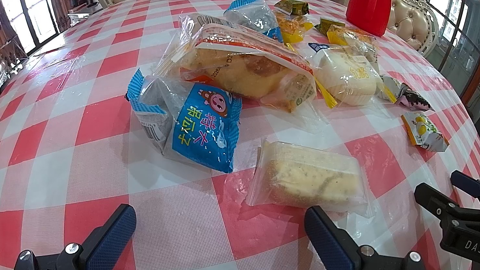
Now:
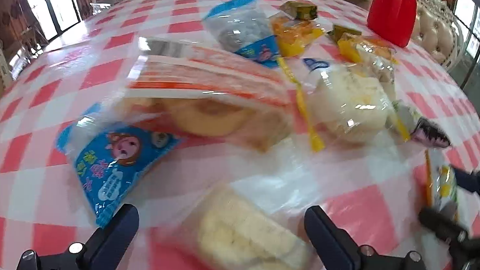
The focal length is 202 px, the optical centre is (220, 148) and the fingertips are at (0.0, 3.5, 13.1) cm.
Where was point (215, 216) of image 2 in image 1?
[282, 159]
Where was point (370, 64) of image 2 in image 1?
[357, 48]
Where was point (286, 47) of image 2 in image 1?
[288, 37]
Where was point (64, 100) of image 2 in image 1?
[80, 88]
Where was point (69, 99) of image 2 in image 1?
[86, 86]
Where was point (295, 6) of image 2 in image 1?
[291, 4]
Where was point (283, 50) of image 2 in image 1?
[286, 39]
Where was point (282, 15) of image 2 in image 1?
[279, 11]
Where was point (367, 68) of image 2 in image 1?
[356, 50]
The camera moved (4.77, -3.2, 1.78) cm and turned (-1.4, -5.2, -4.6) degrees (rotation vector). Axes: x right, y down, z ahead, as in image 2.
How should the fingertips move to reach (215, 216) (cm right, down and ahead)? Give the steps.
In image 1: (282, 159)
Lens distortion: small
Corrected for the turn = (282, 159) rotated by (1.4, 5.2, 4.6) degrees = (302, 160)
Parallax in x = 302 - 215 = 87 px
Pixels from centre = 302 - 220 = 82 px
Depth = (focal length * move right - pixels from centre * move ahead) / parallax = (202 * 4.77 - 82 * 1.78) / 87 = (963.54 - 145.96) / 87 = 817.58 / 87 = 9.4 cm
Right of the camera = (x - centre x) * depth / focal length = (215 - 220) * 9.4 / 202 = -0.2 cm
Down from the camera = (y - centre y) * depth / focal length = (216 - 148) * 9.4 / 202 = 3.2 cm
Offset = (right, down, depth) - fingertips = (-0.2, 3.2, 9.4) - (0.0, 3.5, 13.1) = (-0.2, -0.3, -3.7) cm
Would closing now pinch that exact spot? maybe
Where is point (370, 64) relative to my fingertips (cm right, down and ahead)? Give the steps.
In image 1: (357, 48)
Lens distortion: too large to triangulate
Estimated depth: about 16.6 cm
Right of the camera: about 17.1 cm
Down from the camera: about -9.6 cm
Offset = (right, down, depth) - fingertips = (17.1, -9.6, 16.6) - (0.0, 3.5, 13.1) = (17.1, -13.1, 3.5) cm
Would closing now pinch that exact spot? no
